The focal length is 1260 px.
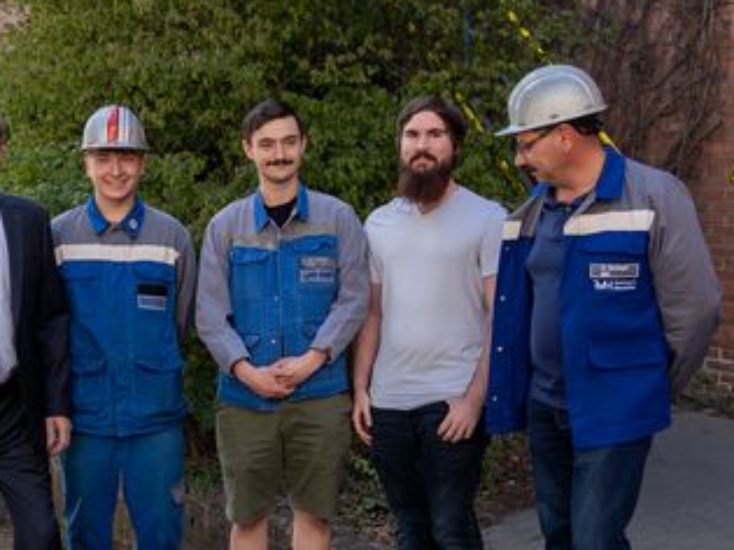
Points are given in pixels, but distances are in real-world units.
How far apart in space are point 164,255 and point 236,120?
8.08ft

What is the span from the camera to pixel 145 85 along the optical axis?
265 inches

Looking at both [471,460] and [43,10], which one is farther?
[43,10]

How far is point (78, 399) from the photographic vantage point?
437cm

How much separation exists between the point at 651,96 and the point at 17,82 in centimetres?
503

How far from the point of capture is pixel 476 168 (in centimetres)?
668

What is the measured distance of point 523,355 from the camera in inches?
164

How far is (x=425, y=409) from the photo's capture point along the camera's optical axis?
440 cm

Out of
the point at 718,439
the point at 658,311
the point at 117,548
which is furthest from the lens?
the point at 718,439

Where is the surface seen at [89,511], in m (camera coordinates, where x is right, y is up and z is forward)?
(-0.99, -0.85, 4.41)

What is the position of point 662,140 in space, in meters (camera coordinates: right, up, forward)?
(2.27, 1.03, 9.85)

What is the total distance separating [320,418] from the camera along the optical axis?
454 cm

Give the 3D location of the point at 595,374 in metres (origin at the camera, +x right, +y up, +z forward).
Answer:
(0.69, -0.30, 3.86)

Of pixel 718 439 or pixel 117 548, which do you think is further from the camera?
pixel 718 439

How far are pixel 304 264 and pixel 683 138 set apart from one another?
19.4 ft

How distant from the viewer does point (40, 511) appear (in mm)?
4166

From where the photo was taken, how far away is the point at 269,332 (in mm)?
4483

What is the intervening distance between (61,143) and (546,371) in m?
4.07

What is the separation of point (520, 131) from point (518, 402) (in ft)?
2.94

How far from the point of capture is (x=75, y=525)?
443cm

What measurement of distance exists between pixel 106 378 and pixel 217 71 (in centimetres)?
267

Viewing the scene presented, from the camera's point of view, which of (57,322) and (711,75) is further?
(711,75)

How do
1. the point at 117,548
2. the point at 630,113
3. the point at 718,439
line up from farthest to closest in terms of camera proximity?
the point at 630,113 → the point at 718,439 → the point at 117,548
